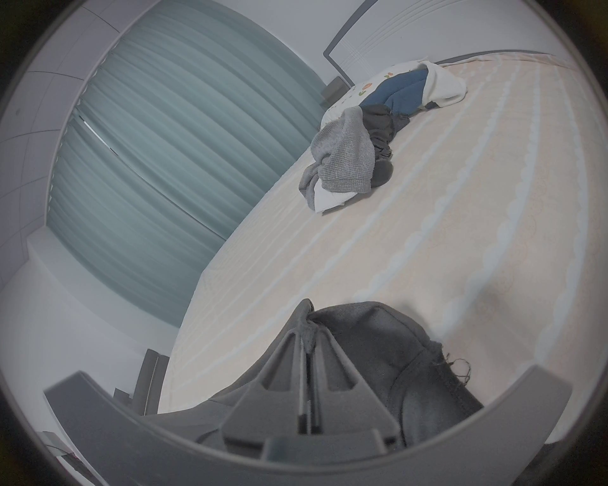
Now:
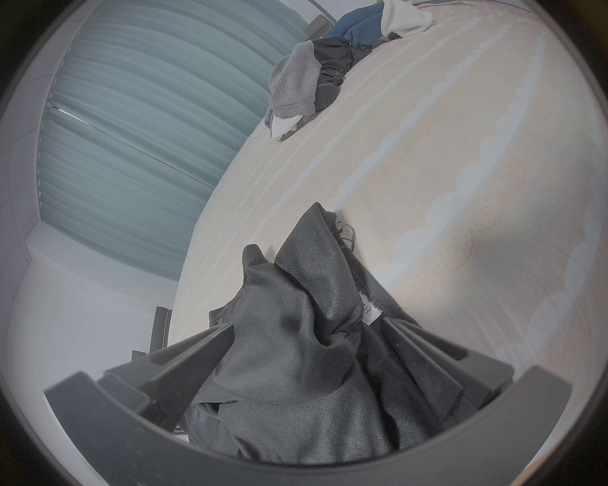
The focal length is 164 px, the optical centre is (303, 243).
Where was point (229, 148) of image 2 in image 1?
[246, 202]
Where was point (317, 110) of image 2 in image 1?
[372, 188]
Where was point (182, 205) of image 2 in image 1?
[191, 251]
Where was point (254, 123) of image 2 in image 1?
[273, 180]
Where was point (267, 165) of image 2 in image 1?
[309, 242]
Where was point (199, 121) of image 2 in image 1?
[219, 171]
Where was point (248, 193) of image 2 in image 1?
[283, 271]
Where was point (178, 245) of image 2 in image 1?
[180, 290]
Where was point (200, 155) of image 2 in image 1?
[216, 205]
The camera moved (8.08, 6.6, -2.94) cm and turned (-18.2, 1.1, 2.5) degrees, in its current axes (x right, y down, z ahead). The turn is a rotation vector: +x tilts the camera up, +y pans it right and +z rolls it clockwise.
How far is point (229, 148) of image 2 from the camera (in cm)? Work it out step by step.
Match in image 1: (246, 202)
Lens distortion: too large to triangulate
Estimated depth ≈ 130.4 cm
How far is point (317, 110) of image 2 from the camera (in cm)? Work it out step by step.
Match in image 1: (372, 188)
Lens distortion: too large to triangulate
Estimated depth ≈ 25.1 cm
